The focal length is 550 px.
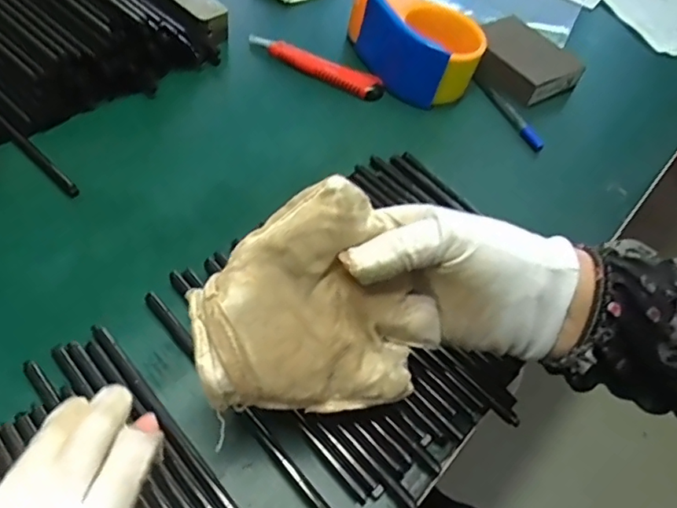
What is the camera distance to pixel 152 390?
0.996ft

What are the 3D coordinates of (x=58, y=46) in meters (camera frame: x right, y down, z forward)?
(-0.221, -0.164, 0.419)

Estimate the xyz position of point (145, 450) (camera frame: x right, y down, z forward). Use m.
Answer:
(-0.089, 0.090, 0.250)

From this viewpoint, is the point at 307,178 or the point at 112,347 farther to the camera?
the point at 307,178

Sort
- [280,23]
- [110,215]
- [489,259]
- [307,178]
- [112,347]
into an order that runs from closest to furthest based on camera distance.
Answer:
[489,259] → [112,347] → [110,215] → [307,178] → [280,23]

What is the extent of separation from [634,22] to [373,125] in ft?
1.292

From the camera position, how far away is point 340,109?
18.72 inches

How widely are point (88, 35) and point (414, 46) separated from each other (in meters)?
0.269

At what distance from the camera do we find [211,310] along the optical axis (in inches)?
9.27

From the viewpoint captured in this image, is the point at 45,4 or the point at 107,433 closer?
the point at 107,433

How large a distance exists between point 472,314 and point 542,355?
47 millimetres

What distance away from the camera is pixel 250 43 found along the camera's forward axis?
1.716 feet

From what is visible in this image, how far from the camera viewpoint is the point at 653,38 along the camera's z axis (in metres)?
0.637

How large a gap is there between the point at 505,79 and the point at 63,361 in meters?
0.434

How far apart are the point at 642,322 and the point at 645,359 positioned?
23 millimetres

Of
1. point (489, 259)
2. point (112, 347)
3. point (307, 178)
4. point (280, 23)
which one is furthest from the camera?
point (280, 23)

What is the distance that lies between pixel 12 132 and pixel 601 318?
1.363 feet

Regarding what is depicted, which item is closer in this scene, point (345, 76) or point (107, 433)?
point (107, 433)

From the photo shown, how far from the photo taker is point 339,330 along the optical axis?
0.260 meters

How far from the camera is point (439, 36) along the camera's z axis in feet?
1.658

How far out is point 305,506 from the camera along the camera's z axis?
0.937 ft

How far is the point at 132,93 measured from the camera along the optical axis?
17.97 inches

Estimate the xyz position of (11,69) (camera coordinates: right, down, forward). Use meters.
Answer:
(-0.256, -0.144, 0.414)
